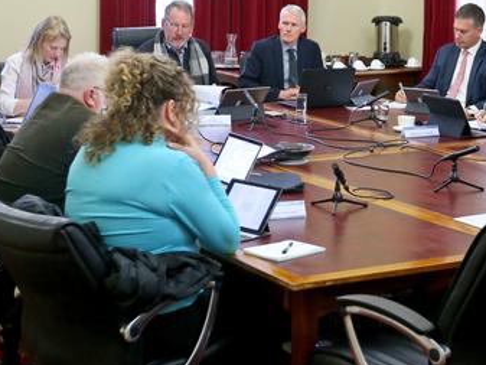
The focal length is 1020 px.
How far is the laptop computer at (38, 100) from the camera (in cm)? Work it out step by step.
Edges: (56, 84), (22, 122)
True span across the view ≈ 22.0 cm
Span in pixels = √((56 - 22)² + (122 - 84)²) = 51 px
Distance = focal length × true span / span in pixels = 1020 × 22.0 / 51 = 440.0 cm
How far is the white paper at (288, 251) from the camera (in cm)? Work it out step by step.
Edges: (242, 250), (325, 248)
True span across the view ≈ 22.0 cm
Span in pixels = √((325 - 242)² + (250 - 248)²) = 83 px
Distance = focal length × true span / span in pixels = 1020 × 22.0 / 83 = 270.4 cm
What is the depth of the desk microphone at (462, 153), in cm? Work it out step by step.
Edges: (439, 161), (479, 147)
True span across the view ≈ 15.1 cm
Span in pixels = √((479 - 439)² + (161 - 147)²) = 42 px
Distance = focal length × true span / span in pixels = 1020 × 15.1 / 42 = 366.7 cm
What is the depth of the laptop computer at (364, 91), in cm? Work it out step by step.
Edges: (351, 96), (376, 96)
True span across the view ≈ 14.3 cm
Span in pixels = 376 - 351 = 25 px
Distance = focal length × true span / span in pixels = 1020 × 14.3 / 25 = 583.4 cm
